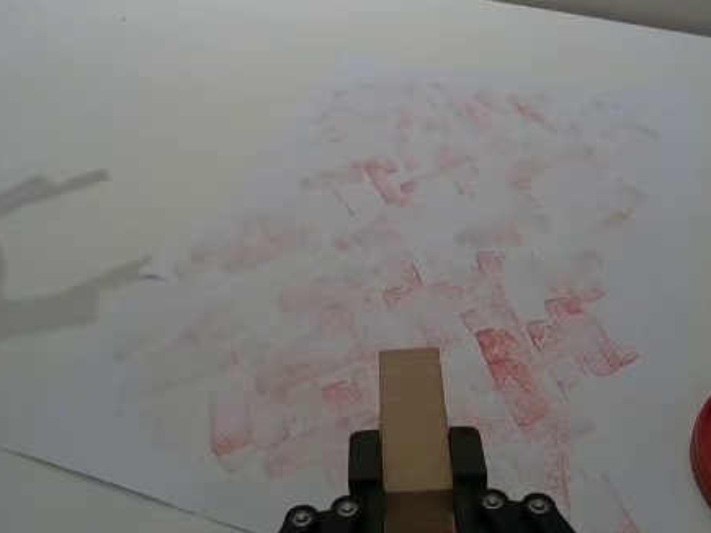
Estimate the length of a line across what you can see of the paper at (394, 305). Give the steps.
True size ≈ 20.6 cm
Endpoints: (150, 282), (684, 334)
Size in the image = √((684 - 150)² + (334 - 282)²) = 537 px
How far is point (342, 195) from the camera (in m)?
0.298
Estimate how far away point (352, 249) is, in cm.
27.0
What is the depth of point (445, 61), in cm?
39.5
